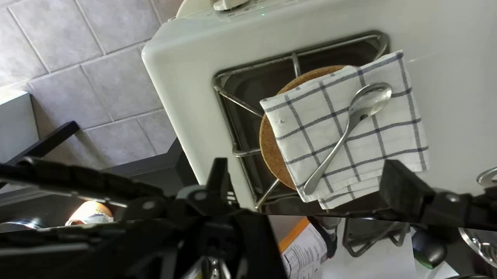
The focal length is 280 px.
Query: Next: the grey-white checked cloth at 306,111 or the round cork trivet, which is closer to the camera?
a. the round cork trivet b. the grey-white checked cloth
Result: b
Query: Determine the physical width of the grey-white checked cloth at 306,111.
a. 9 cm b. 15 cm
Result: b
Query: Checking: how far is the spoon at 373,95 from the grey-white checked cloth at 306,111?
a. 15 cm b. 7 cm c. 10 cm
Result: b
